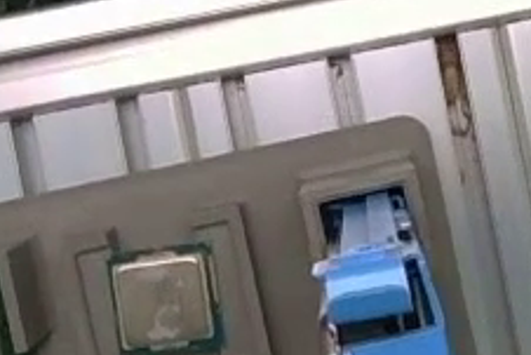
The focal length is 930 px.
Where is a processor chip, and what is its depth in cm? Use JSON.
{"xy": [160, 290], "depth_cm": 32.4}
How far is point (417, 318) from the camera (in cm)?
19.7
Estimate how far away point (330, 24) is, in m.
0.35
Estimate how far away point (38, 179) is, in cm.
34.6
